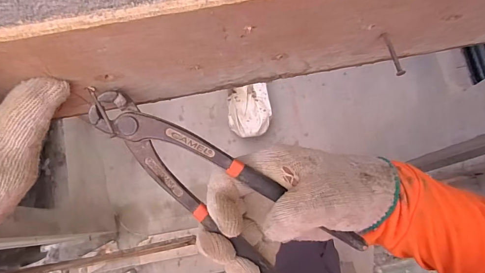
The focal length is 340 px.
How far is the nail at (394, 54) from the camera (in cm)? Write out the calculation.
Opposite edges: (382, 33), (402, 76)
True size ≈ 3.2 cm
Apparent size = √((402 - 382)² + (76 - 33)²) = 47 px
Depth = focal length × true size / apparent size = 340 × 3.2 / 47 = 23.1 cm
